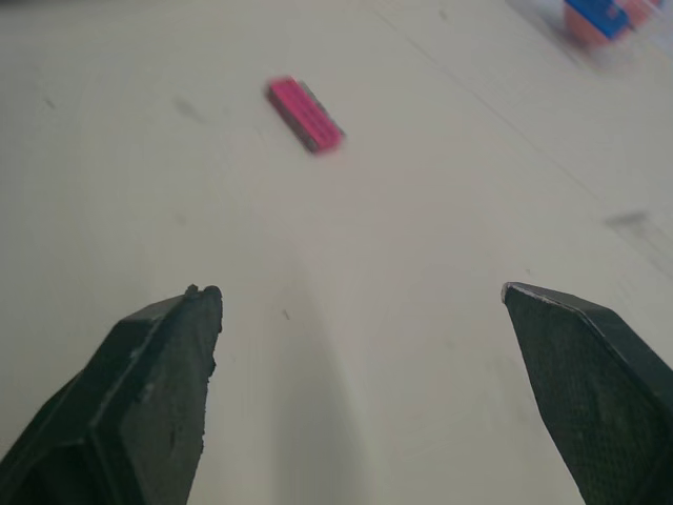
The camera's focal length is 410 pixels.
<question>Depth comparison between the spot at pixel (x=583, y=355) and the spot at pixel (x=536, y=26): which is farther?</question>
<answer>the spot at pixel (x=536, y=26)</answer>
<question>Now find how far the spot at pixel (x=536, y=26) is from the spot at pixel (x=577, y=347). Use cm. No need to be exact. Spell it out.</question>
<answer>forty-two centimetres</answer>
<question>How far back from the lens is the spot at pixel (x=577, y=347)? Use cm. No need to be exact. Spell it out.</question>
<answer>seven centimetres</answer>
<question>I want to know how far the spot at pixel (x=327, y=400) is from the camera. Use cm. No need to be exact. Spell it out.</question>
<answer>fourteen centimetres</answer>
